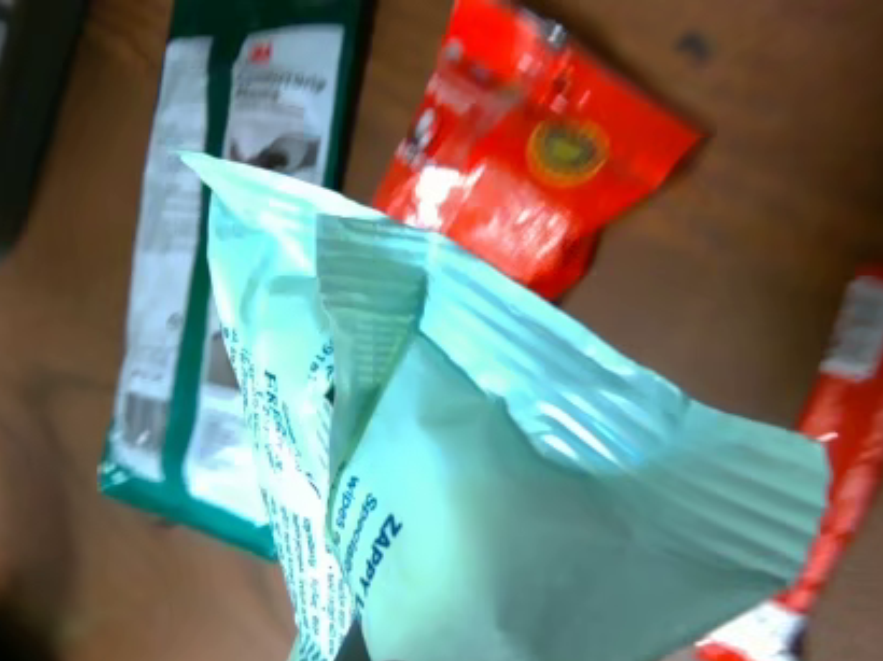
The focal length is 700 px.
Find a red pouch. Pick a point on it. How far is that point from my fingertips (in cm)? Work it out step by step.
Where the fingertips would meet: at (433, 641), depth ~ 9.5 cm
Red pouch: at (539, 147), depth ~ 26.9 cm
Ahead = object depth - fingertip depth = 26.9 - 9.5 = 17.4 cm
Right of the fingertips ~ 4.0 cm
Down from the fingertips ~ -12.6 cm
Straight-line distance = sqrt(ahead**2 + right**2 + down**2) = sqrt(17.4**2 + 4.0**2 + (-12.6)**2) = 21.9 cm
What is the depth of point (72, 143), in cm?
43.8
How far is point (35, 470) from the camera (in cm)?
45.1
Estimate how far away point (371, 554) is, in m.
0.074
